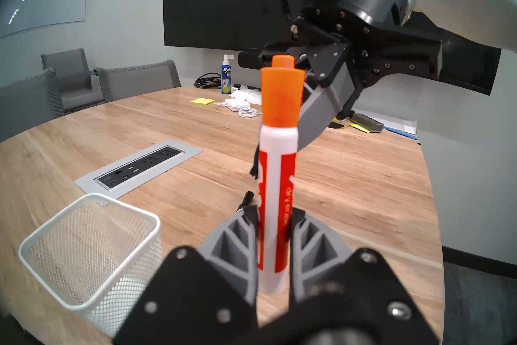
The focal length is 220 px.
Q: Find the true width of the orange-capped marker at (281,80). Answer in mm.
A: 17 mm or so.
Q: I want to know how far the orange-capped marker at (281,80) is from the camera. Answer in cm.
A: Looks like 8.5 cm.
